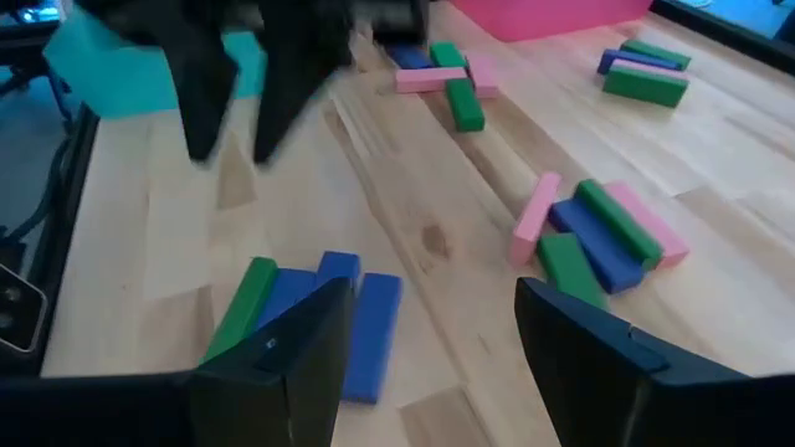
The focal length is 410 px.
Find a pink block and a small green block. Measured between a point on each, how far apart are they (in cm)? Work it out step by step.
Pink block: at (675, 248), depth ≈ 26.2 cm
Small green block: at (569, 273), depth ≈ 25.5 cm
Offset across the image ≈ 7.4 cm
Depth offset = 26.2 - 25.5 = 0.7 cm
Distance = sqrt(offset across the image^2 + depth offset^2) = sqrt(7.4^2 + 0.7^2) = 7.4 cm
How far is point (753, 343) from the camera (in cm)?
23.7
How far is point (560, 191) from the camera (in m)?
0.33
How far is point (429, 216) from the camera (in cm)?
30.8
